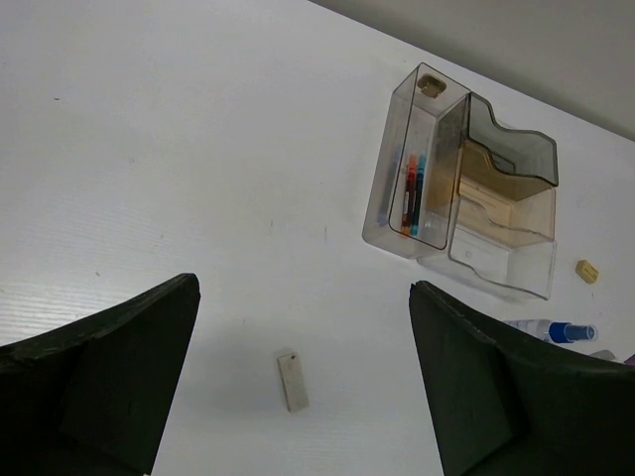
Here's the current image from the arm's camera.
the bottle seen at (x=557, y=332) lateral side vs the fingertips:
right
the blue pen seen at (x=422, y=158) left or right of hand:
right
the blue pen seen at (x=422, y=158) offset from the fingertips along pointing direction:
339 mm
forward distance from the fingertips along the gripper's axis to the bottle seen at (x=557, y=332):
109 mm
